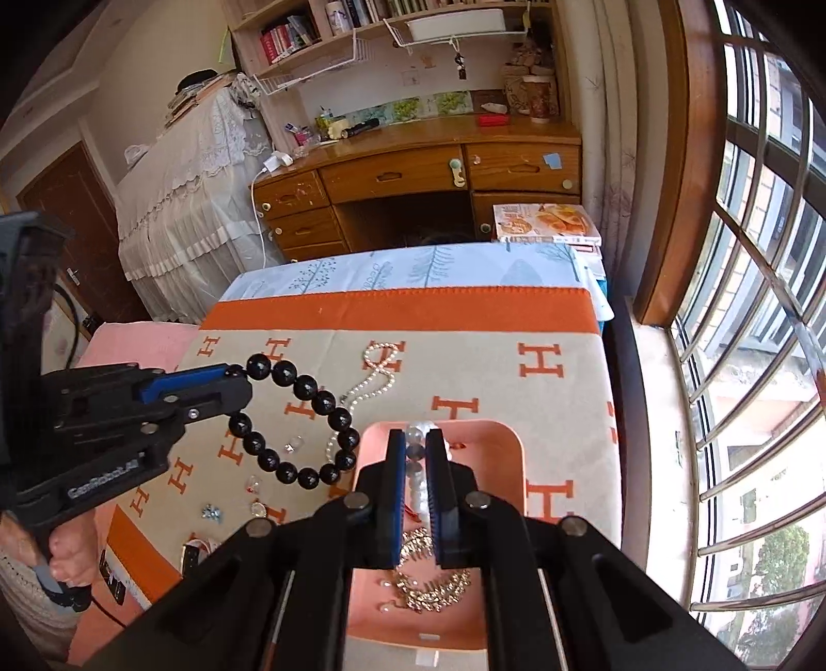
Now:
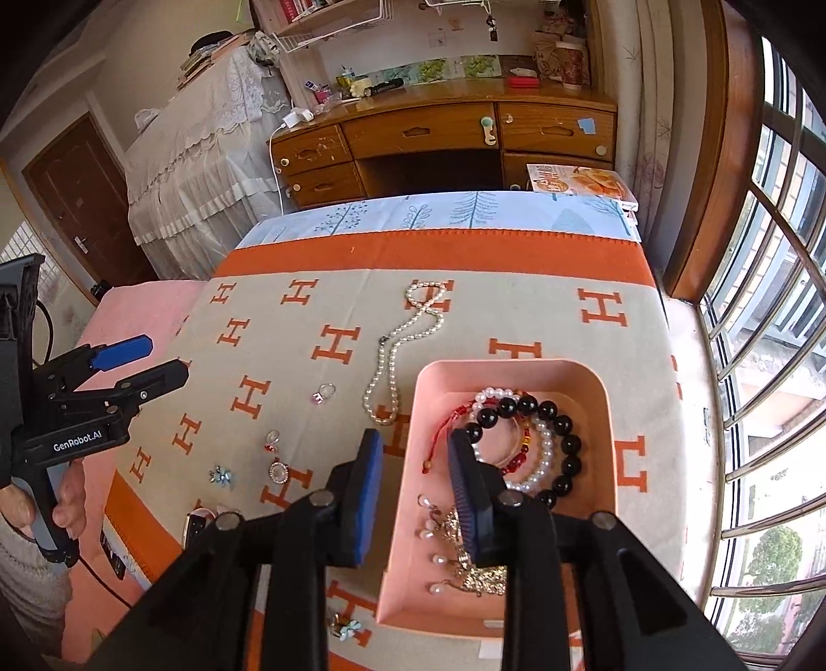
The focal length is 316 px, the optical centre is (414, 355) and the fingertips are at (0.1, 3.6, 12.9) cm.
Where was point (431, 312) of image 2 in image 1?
[384, 373]
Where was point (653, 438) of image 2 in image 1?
[582, 481]
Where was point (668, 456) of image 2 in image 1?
[596, 496]
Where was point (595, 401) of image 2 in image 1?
[513, 456]
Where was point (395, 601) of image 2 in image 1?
[353, 616]
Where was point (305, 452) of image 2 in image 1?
[279, 494]
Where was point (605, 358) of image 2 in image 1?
[539, 410]
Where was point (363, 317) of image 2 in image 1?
[327, 376]
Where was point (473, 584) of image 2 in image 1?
[413, 604]
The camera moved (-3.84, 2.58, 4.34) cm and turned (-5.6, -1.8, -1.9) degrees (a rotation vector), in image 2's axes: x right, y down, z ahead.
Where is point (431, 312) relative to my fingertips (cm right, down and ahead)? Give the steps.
Same point in image 1: (384, 373)
Lens distortion: small
Corrected for the turn = (384, 373) rotated by (5.6, 1.8, 1.9) degrees = (394, 341)
Shift in x = 394 − 431 = -37 px
Pixels from centre = 394 − 414 = -20 px
Depth = (focal length × move right − pixels from centre × move ahead) / shift = (316 × (-3.84) − (-20) × 4.34) / (-37) = (-1213.44 − (-86.8)) / (-37) = -1126.64 / (-37) = 30.4 cm
Right of the camera = (x − centre x) × depth / focal length = (431 − 414) × 30.4 / 316 = 1.6 cm
Down from the camera = (y − centre y) × depth / focal length = (312 − 355) × 30.4 / 316 = -4.1 cm
Offset = (right, down, depth) − fingertips = (1.6, -4.1, 30.4) − (0.1, 3.6, 12.9) = (1.5, -7.7, 17.5) cm
Between the fingers? no
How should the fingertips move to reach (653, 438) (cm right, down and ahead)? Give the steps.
Same point in image 1: (582, 481)
Lens distortion: too large to triangulate
Estimated depth ≈ 18.6 cm
Right of the camera ≈ 18.5 cm
Down from the camera ≈ 6.4 cm
Offset = (right, down, depth) − fingertips = (18.5, 6.4, 18.6) − (0.1, 3.6, 12.9) = (18.4, 2.8, 5.7) cm
Between the fingers? no
